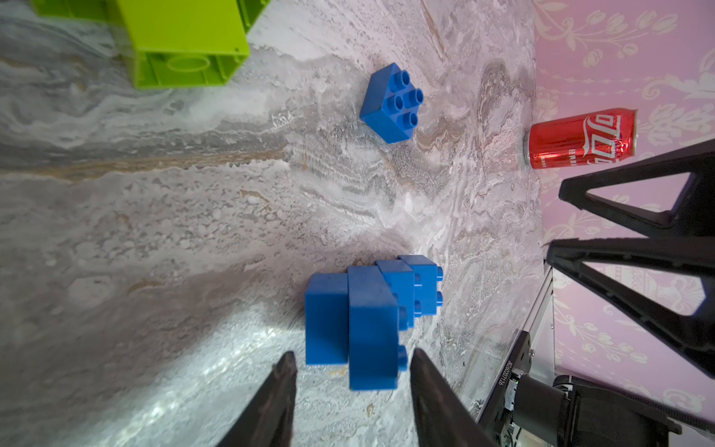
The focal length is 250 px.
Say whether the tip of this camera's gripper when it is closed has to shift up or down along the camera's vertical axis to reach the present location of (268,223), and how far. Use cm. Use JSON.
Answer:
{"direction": "up", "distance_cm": 4.9}

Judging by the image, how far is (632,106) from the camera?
1.319 ft

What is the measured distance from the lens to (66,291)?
8.0 centimetres

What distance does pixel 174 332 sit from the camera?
10.0 centimetres

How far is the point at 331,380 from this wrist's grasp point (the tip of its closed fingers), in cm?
7.4

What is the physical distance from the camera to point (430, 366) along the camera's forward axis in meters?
0.083

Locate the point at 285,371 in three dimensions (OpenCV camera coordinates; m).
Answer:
(-0.023, 0.046, 0.082)

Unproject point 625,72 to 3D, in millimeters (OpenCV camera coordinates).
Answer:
(428, -218, 396)

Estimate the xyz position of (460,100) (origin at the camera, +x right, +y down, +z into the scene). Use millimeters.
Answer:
(105, -110, 249)

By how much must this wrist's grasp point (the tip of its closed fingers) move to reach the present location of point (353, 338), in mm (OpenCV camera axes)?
(-1, -7, 2)

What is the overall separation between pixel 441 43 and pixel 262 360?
262 mm

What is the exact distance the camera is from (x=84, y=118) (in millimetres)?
81

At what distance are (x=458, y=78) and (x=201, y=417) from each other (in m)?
0.301

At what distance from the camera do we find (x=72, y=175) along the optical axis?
8.0cm

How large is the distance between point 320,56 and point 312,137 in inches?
1.68

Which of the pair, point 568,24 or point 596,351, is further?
point 596,351

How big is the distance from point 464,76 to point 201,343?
295 mm

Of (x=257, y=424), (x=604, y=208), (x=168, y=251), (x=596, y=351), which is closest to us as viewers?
(x=257, y=424)

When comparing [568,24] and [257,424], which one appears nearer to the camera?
[257,424]

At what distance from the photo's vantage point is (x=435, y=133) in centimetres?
22.2

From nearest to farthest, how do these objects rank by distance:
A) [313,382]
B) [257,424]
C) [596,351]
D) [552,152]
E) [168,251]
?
1. [257,424]
2. [168,251]
3. [313,382]
4. [552,152]
5. [596,351]

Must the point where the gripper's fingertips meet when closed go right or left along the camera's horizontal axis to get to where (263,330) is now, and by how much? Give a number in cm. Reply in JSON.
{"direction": "left", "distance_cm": 4.6}

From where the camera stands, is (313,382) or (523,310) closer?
(313,382)

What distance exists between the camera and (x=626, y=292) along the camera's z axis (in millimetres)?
131

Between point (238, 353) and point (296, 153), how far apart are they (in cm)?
9.5

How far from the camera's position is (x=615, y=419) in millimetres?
275

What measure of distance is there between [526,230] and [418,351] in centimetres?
42.1
